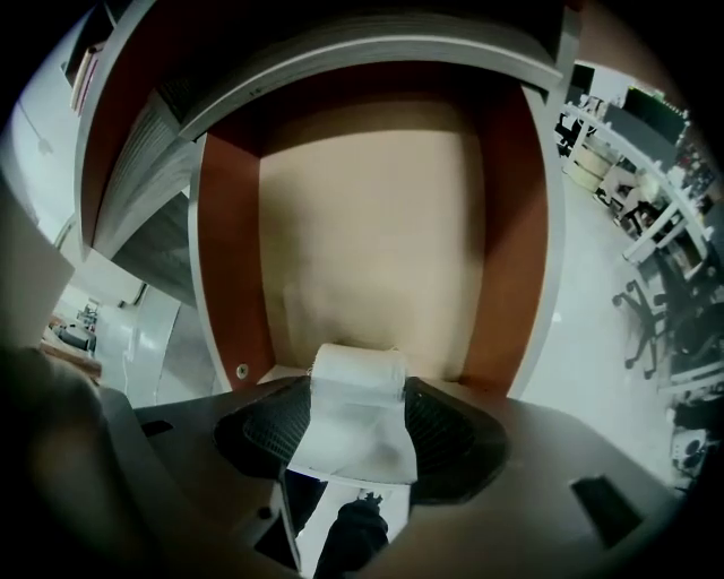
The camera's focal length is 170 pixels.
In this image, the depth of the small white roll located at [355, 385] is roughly 9.1cm.
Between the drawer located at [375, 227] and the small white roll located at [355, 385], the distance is 9.5cm.
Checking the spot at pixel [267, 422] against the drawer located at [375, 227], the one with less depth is the spot at pixel [267, 422].
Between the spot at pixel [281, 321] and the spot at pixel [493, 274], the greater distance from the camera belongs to the spot at pixel [281, 321].
